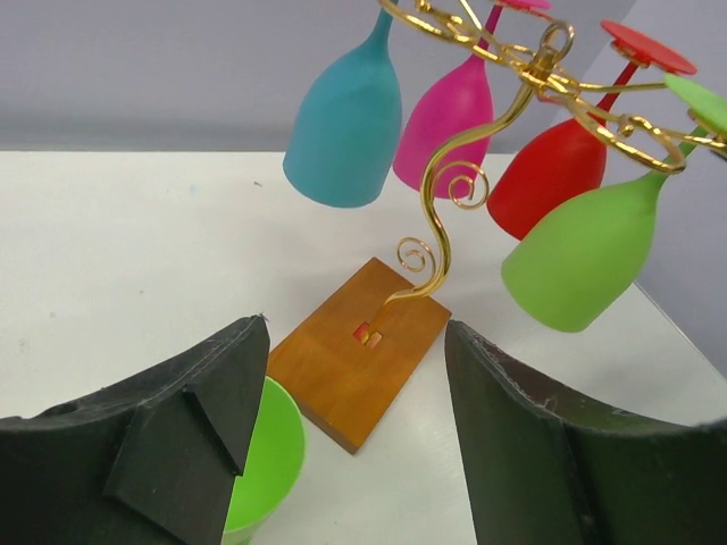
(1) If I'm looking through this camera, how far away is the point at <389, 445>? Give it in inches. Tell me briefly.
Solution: The point at <389, 445> lies at roughly 16.6 inches from the camera.
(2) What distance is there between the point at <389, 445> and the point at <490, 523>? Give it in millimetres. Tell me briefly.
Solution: Going straight from the point at <389, 445> to the point at <490, 523> covers 341 millimetres.
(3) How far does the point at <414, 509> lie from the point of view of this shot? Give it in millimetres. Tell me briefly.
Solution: The camera is separated from the point at <414, 509> by 390 millimetres.
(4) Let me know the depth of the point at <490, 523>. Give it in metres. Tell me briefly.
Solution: Relative to the camera, the point at <490, 523> sits at a depth of 0.097 metres.
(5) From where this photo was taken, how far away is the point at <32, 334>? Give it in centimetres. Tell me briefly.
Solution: The point at <32, 334> lies at roughly 38.2 centimetres from the camera.
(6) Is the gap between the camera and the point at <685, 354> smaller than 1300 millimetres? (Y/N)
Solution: Y
